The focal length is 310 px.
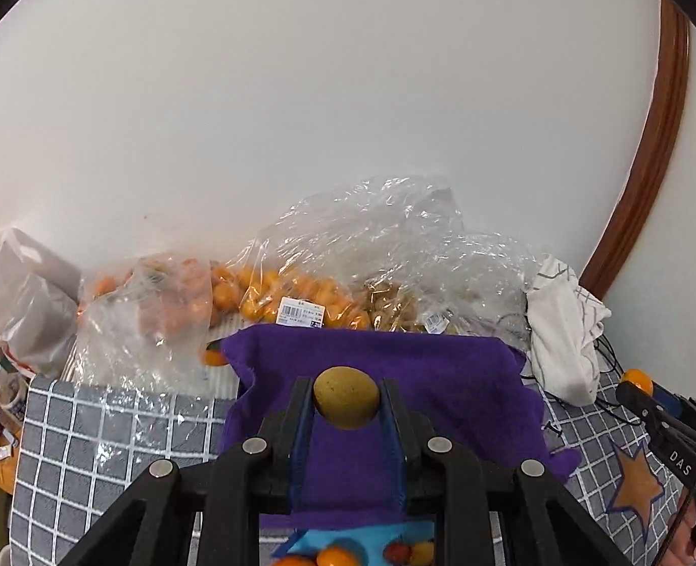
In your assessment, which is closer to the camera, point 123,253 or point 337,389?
point 337,389

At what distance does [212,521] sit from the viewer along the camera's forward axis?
1.77 inches

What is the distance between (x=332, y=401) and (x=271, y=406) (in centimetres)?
22.0

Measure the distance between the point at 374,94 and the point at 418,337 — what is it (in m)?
0.31

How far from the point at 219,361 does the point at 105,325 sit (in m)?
0.14

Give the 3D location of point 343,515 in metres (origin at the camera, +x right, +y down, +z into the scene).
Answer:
(-0.003, 0.184, 0.198)

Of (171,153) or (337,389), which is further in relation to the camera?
(171,153)

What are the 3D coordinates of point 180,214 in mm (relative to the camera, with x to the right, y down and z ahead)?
(-237, -101, 389)

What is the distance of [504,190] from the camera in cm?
44.0

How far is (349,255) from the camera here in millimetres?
417

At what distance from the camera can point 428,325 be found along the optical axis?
397 mm

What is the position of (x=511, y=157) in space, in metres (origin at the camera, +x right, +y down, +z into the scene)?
(0.250, -0.198, 0.404)

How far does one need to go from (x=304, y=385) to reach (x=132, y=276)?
30.5cm

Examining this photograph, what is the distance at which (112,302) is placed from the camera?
279 mm

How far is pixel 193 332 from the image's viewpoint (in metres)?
0.31

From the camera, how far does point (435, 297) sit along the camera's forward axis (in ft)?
1.35

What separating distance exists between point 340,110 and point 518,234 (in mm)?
371

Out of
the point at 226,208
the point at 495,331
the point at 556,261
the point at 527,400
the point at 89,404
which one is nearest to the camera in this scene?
the point at 89,404

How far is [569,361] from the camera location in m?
0.34

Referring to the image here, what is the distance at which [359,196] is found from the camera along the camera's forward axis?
1.290 feet

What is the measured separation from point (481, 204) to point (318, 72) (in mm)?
310

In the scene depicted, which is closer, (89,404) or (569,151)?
(89,404)

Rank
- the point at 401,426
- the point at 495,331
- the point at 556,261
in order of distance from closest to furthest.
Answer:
the point at 401,426
the point at 495,331
the point at 556,261
